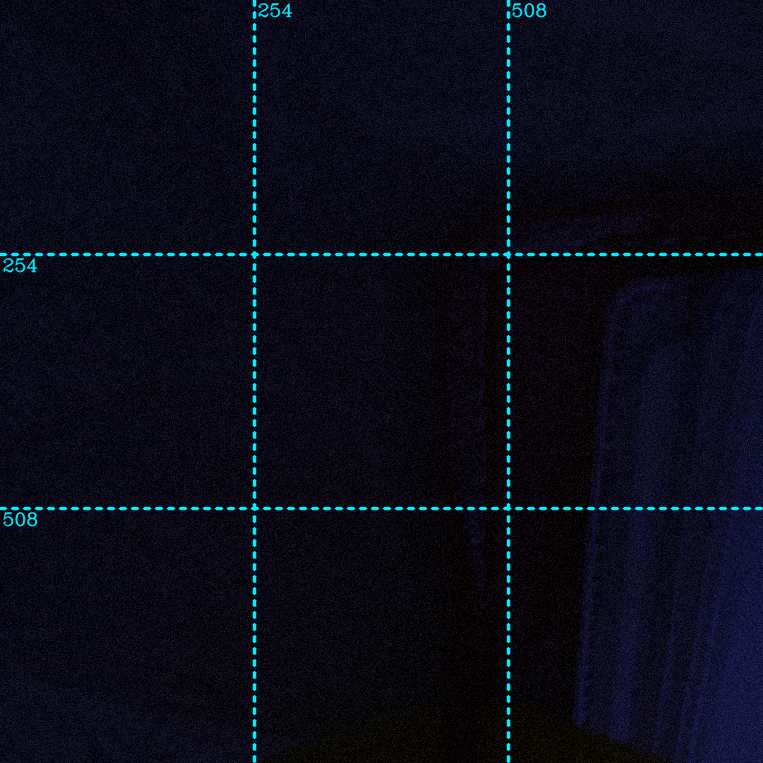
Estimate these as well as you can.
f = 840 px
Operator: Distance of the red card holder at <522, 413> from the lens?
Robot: 0.08 meters
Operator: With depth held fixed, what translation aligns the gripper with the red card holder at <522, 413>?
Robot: right 0.01 meters, up 0.04 meters
